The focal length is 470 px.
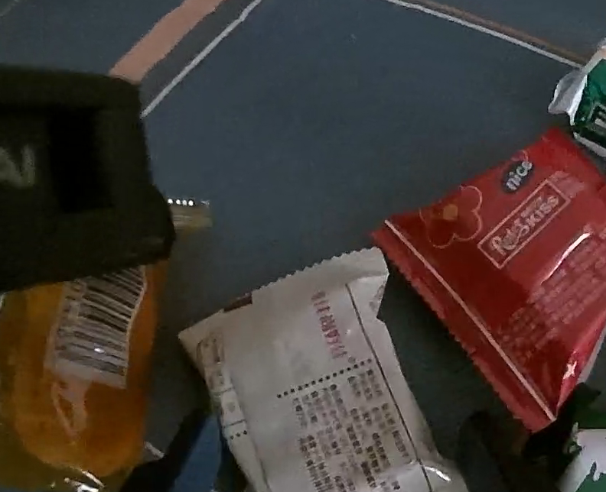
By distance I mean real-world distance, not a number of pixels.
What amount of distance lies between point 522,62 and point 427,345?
0.134 m

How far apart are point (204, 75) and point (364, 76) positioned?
0.228 feet

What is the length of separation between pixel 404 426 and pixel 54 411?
86 millimetres

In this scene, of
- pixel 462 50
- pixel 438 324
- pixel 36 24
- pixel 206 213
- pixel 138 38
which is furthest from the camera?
pixel 36 24

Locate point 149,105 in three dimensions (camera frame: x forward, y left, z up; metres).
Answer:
(0.193, 0.067, 0.062)

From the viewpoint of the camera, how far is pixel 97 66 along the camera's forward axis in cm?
21.5

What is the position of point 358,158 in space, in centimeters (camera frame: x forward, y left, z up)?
(16.3, -1.9, 3.1)

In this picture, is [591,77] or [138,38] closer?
[591,77]

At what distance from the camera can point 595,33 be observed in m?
0.185

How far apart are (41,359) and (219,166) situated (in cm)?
9.6

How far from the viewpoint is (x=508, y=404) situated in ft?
0.324

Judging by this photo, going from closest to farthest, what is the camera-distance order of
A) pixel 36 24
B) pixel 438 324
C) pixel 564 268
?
1. pixel 564 268
2. pixel 438 324
3. pixel 36 24

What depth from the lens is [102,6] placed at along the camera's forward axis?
246 millimetres

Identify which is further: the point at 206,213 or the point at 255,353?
the point at 206,213

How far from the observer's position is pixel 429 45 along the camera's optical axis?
18.7 cm

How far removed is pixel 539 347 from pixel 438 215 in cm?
4.5

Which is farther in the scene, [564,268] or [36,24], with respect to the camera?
[36,24]

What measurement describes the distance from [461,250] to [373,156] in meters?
0.058

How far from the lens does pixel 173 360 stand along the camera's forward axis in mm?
139

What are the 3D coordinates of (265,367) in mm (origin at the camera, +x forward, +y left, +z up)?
(115, 10, -31)

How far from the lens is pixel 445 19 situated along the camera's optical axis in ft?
0.641

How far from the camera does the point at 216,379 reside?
0.117m

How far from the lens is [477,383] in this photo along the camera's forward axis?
122 millimetres
